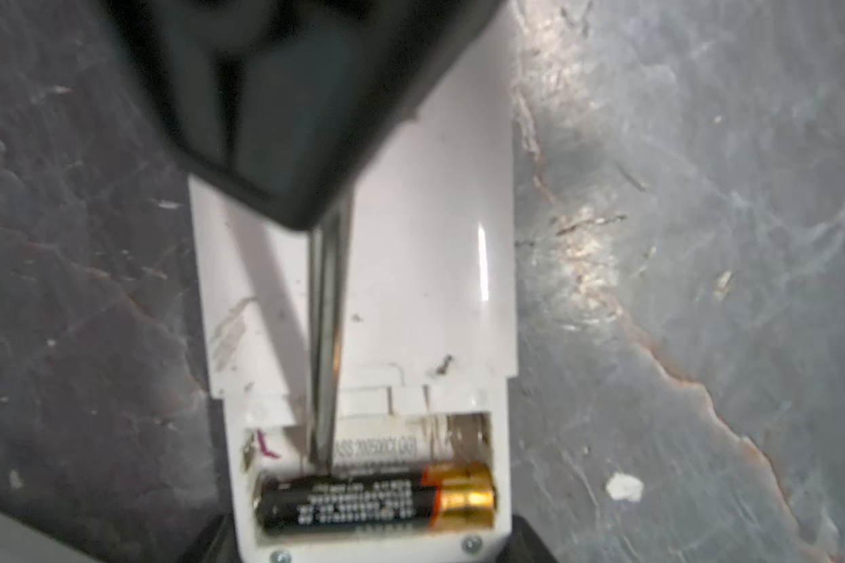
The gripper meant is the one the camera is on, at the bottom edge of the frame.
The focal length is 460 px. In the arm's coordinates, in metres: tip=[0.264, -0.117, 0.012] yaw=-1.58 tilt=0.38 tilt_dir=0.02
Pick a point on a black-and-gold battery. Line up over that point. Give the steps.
Black-and-gold battery: at (441, 498)
Spot straight below the gripper: (363, 546)
Offset right in the image ≈ 0.015 m
Offset up in the image ≈ 0.014 m
Image right, in the arm's axes = (cos(yaw), sin(yaw)) = (cos(-1.58), sin(-1.58)) = (-0.009, -1.000)
Image up, in the arm's axes = (-sin(yaw), cos(yaw)) = (1.000, -0.009)
Move = offset right × image right + offset up × image up = 0.015 × (-0.009, -1.000) + 0.014 × (1.000, -0.009) = (0.014, -0.015) m
New position = tip + move = (0.264, -0.117) + (0.014, -0.015) = (0.278, -0.132) m
Length of the move = √(0.014² + (-0.015)²) = 0.021 m
Lined up to begin with (within 0.02 m)? 0.021 ≥ 0.02, so no
